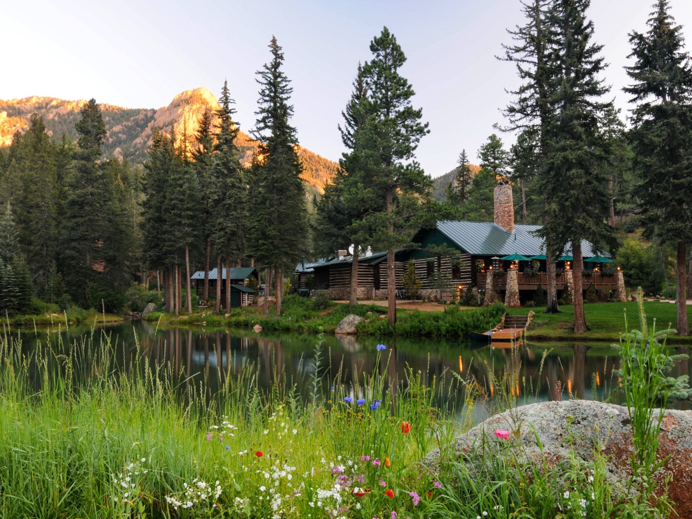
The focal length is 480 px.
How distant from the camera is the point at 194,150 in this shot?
4901cm

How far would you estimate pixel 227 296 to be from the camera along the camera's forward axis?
133 feet

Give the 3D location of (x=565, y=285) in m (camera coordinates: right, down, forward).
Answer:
(15.81, 1.84, 34.72)

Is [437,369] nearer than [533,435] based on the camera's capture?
No

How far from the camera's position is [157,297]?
174 ft

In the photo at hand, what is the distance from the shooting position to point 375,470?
300 cm

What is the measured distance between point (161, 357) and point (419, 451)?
57.2 feet

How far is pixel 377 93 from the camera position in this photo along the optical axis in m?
29.0

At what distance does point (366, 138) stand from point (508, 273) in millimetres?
13623

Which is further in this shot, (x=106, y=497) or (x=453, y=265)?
(x=453, y=265)

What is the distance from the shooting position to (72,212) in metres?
46.4

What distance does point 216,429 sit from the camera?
4362 mm

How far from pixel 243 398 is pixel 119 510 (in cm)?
794

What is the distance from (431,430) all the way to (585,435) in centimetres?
188

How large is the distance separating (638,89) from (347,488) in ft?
80.2

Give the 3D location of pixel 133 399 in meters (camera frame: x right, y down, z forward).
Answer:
(-2.14, 1.41, 4.84)

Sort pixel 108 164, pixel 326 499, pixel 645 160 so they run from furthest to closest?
1. pixel 108 164
2. pixel 645 160
3. pixel 326 499

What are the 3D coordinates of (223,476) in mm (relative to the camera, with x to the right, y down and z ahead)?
(-857, 1515, 3361)

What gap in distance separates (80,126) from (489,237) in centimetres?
4229

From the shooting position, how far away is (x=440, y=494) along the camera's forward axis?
2.86 meters

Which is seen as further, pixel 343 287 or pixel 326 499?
pixel 343 287

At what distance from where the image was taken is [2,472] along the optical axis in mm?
3668

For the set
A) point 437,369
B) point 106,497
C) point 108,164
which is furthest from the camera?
point 108,164
